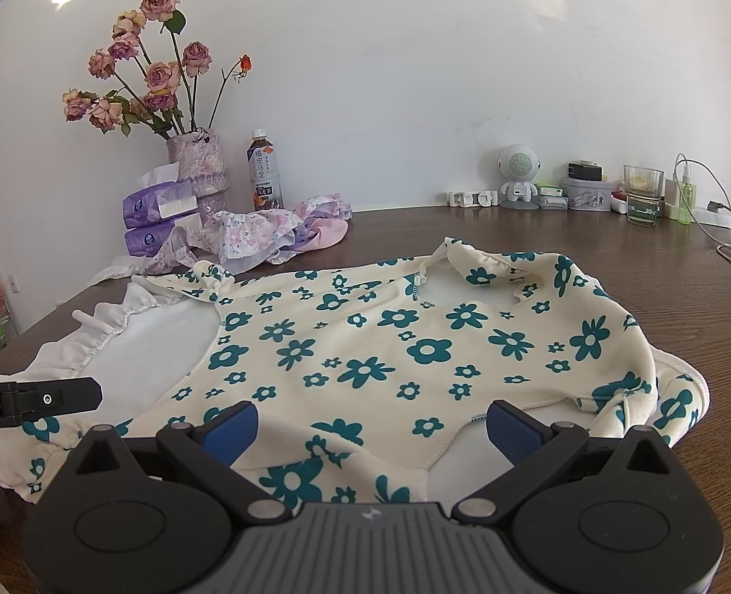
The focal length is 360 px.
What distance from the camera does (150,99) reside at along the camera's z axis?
537mm

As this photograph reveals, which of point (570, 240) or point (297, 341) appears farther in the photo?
point (570, 240)

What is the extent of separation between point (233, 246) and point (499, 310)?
13.64 inches

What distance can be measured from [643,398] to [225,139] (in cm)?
88.3

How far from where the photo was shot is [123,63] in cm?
60.5

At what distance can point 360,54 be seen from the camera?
653 millimetres

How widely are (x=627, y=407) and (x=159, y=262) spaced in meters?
0.585

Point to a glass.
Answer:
[642,190]

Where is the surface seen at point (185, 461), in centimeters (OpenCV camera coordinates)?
(-4.0, 3.5, 6.6)

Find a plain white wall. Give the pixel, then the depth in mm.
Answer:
(422, 87), 667 mm

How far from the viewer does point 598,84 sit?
1.931 ft

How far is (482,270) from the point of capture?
0.303m

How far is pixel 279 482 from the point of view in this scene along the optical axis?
0.140 meters

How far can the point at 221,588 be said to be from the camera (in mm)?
34

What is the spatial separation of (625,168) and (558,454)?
71.0cm

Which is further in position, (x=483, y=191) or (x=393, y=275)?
(x=483, y=191)

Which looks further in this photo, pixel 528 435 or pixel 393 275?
pixel 393 275

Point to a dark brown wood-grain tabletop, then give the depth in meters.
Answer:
(639,275), 0.320 meters

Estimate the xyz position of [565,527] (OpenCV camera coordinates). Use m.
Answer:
(0.033, 0.037, 0.043)

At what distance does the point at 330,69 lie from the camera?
672mm
